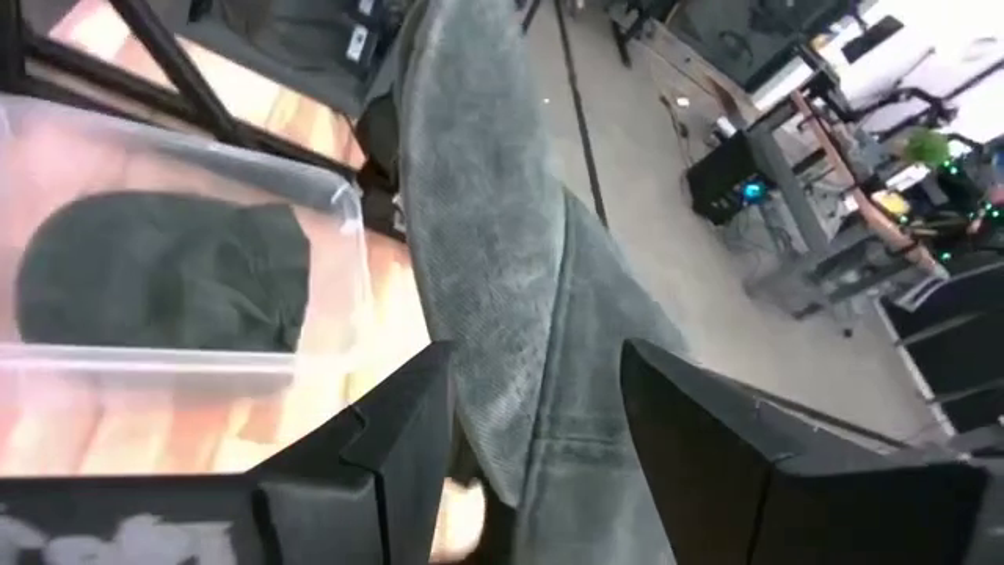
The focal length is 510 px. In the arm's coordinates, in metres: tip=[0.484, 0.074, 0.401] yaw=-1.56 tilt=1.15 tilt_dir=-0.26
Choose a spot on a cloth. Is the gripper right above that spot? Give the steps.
Cloth: pixel (173, 272)
Going straight down, the gripper lands at: (504, 400)
Gap right in the image ≈ -0.123 m
Gap up in the image ≈ 0.193 m
Image right, in the arm's axes = (cos(yaw), sin(yaw)) = (cos(-1.56), sin(-1.56)) = (0.011, -1.000)
Image up, in the arm's axes = (-sin(yaw), cos(yaw)) = (1.000, 0.011)
Move = gap right * image right + gap up * image up = -0.123 * (0.011, -1.000) + 0.193 * (1.000, 0.011) = (0.192, 0.125) m
Goal = tip + move = (0.484, 0.074) + (0.192, 0.125) = (0.676, 0.199) m
Distance to move = sqrt(0.192^2 + 0.125^2) = 0.229 m
Lined up (within 0.02 m)? 0.229 >= 0.02, so no
